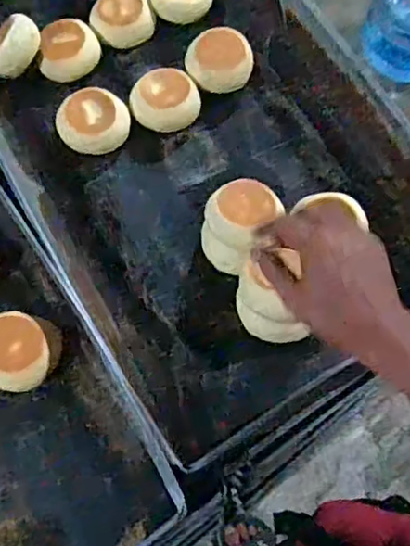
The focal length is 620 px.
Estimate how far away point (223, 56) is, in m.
0.714
